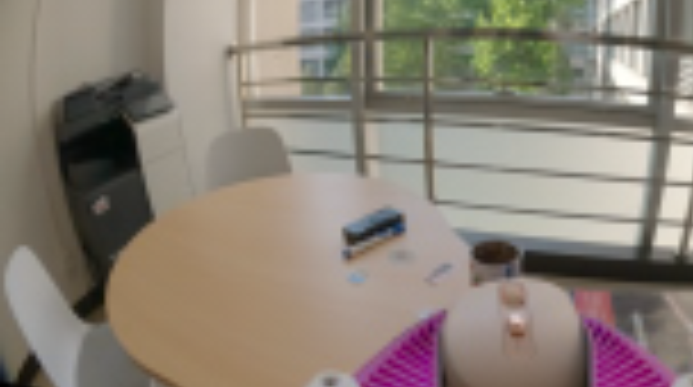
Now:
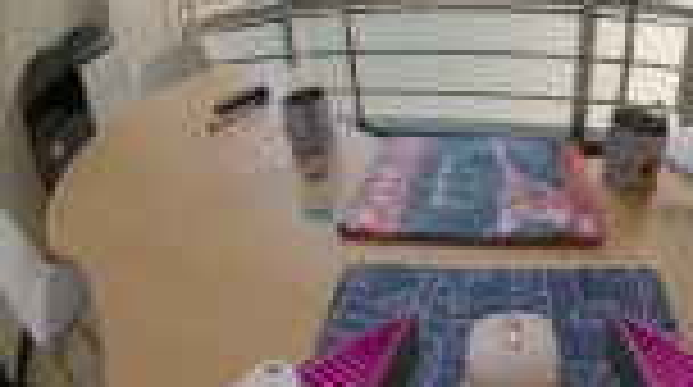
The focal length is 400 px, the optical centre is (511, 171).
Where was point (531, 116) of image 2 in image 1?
[601, 235]
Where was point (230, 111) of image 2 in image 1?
[366, 239]
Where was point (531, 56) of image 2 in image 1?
[606, 179]
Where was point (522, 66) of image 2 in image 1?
[596, 187]
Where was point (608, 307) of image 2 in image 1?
out of view
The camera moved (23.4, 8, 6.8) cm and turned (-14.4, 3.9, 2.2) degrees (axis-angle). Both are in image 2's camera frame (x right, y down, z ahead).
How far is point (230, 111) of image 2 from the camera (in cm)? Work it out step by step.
Same point in image 1: (366, 239)
Lens distortion: too large to triangulate
Estimated depth ≈ 64.0 cm
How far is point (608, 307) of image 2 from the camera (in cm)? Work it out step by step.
Same point in image 1: out of view, so can't triangulate
Estimated depth ≈ 32.9 cm
